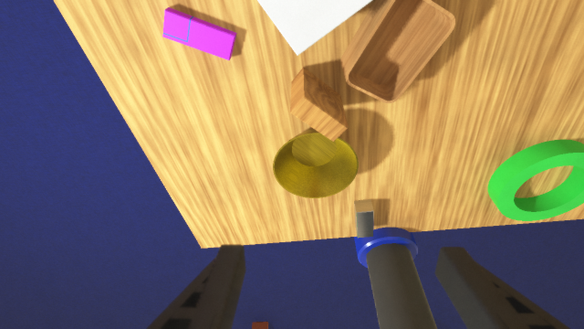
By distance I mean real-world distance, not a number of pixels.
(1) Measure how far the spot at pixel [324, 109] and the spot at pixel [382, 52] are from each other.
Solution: ~0.084 m
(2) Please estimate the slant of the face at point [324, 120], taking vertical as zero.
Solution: ~90°
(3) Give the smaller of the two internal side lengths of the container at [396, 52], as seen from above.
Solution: ~0.050 m
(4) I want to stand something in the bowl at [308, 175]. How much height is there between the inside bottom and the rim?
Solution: ~0.034 m
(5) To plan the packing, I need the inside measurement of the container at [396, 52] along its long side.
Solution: ~0.076 m
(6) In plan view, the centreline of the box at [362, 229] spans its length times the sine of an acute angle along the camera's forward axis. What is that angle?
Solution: ~80°
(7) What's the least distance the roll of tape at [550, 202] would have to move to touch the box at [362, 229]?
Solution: ~0.147 m
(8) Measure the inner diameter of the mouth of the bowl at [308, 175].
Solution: ~0.088 m
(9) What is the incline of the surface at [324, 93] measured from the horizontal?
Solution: ~90°
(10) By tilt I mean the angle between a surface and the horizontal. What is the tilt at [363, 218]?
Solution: ~0°
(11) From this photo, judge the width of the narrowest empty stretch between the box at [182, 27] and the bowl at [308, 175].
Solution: ~0.092 m
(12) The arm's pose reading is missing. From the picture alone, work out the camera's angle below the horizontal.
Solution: ~50°
